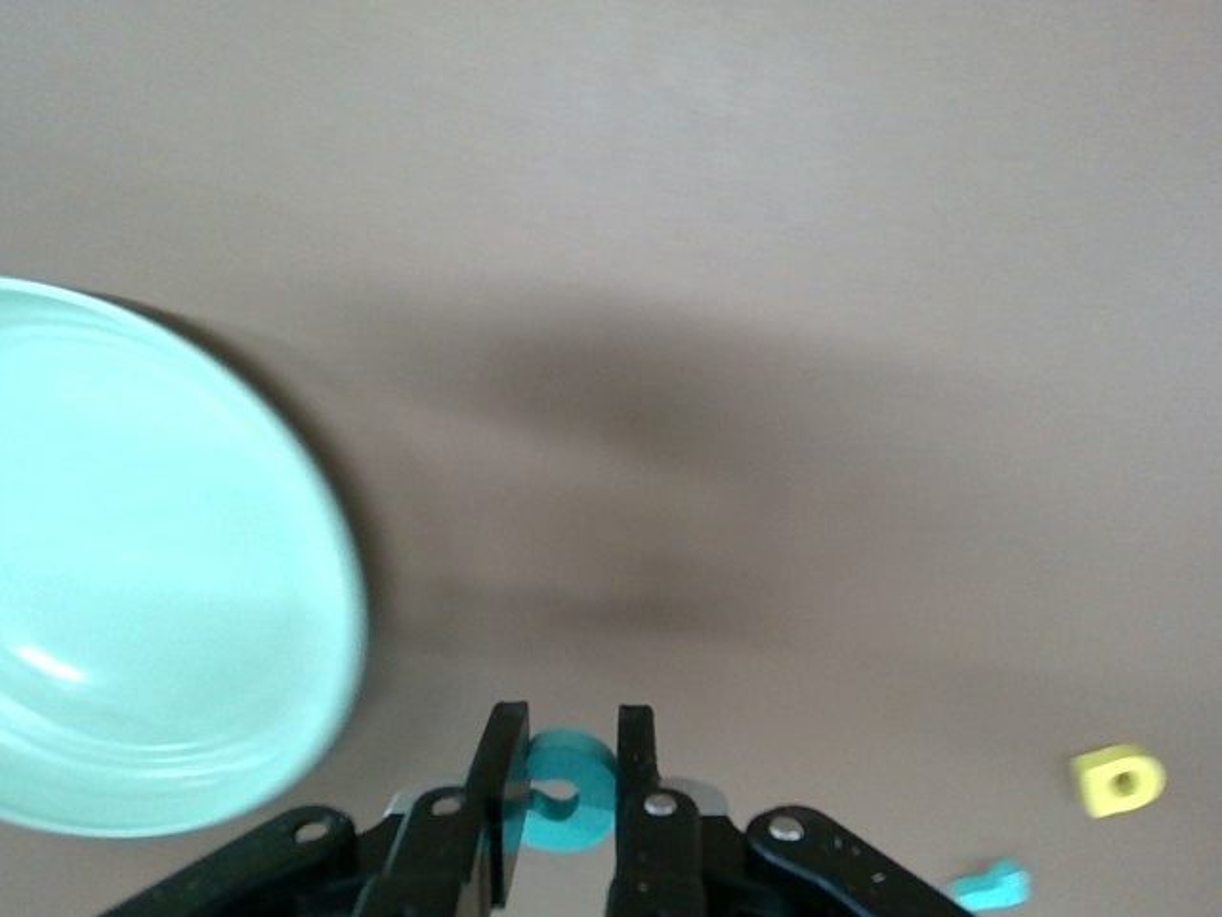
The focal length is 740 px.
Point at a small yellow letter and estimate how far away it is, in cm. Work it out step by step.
Position in the image: (1121, 778)
Opposite edges: (1080, 788), (1164, 768)
Span in the image = √((1164 − 1080)² + (788 − 768)²) = 86 px
Real span ≈ 3.4 cm
Depth = focal length × real span / span in the image = 740 × 3.4 / 86 = 29.3 cm
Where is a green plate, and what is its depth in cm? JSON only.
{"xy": [184, 597], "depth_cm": 26.0}
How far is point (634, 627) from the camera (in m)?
0.265
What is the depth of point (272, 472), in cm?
23.9
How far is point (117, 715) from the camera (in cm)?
27.6
